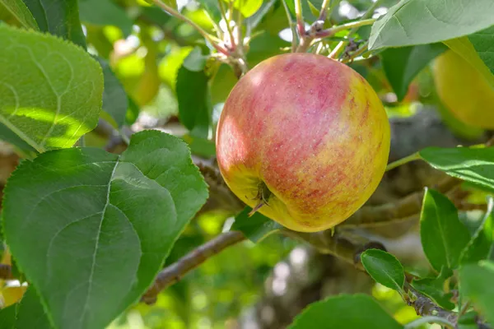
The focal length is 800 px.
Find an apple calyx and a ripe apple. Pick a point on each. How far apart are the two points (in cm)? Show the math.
Apple calyx: pixel (261, 197), depth ≈ 33.6 cm
Ripe apple: pixel (302, 141), depth ≈ 30.5 cm
Difference in the image plane ≈ 2.8 cm
Depth difference = 33.6 − 30.5 = 3.1 cm
Straight-line distance = √(difference in the image plane² + depth difference²) = √(2.8² + 3.1²) = 4.2 cm
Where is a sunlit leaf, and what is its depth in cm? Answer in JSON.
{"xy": [441, 231], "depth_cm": 37.4}
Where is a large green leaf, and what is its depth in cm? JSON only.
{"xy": [194, 95], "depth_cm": 45.1}
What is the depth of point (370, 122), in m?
0.317
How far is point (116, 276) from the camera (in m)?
0.268
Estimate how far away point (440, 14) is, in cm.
30.2
